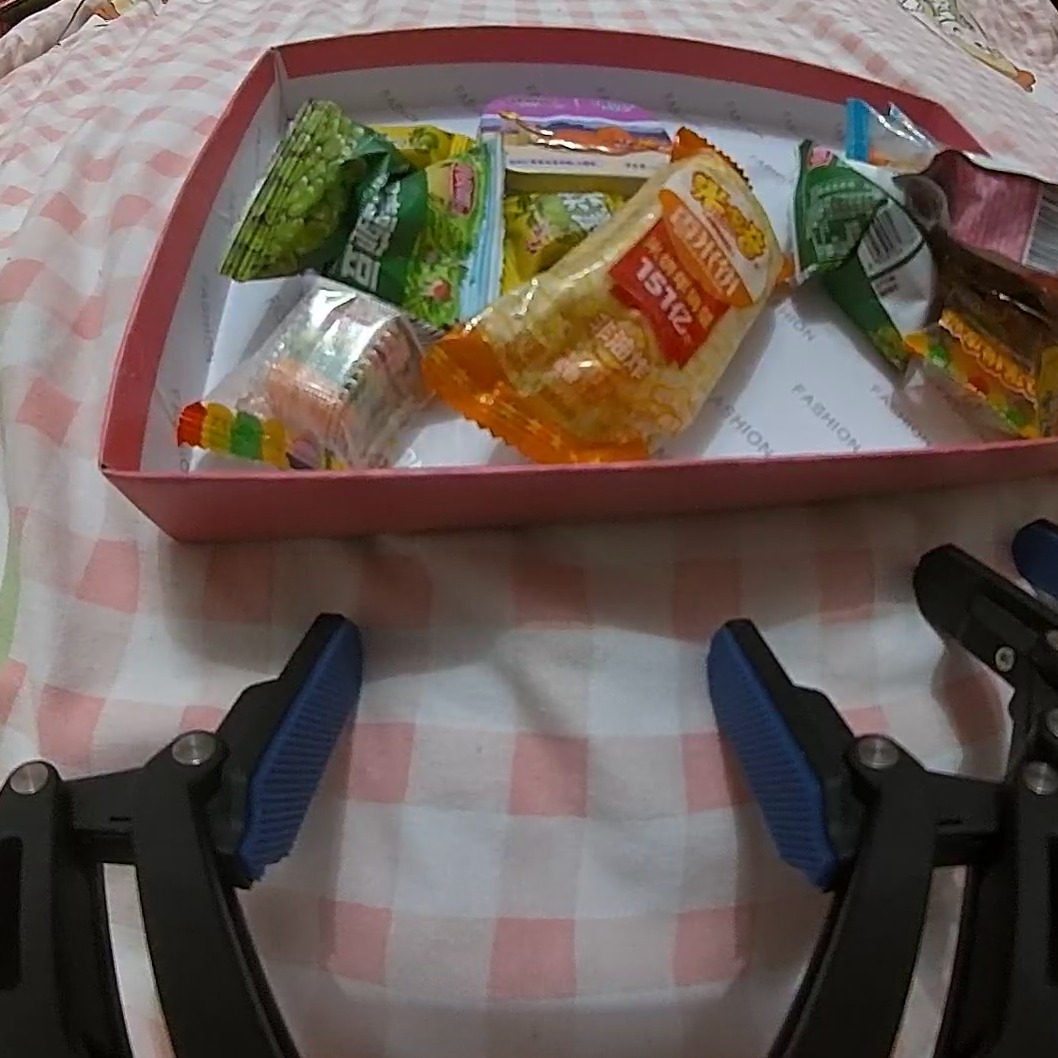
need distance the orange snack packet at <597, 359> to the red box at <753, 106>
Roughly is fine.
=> 17 cm
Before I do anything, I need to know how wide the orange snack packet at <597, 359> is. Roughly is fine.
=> 4 cm
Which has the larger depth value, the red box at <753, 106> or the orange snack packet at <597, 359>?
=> the red box
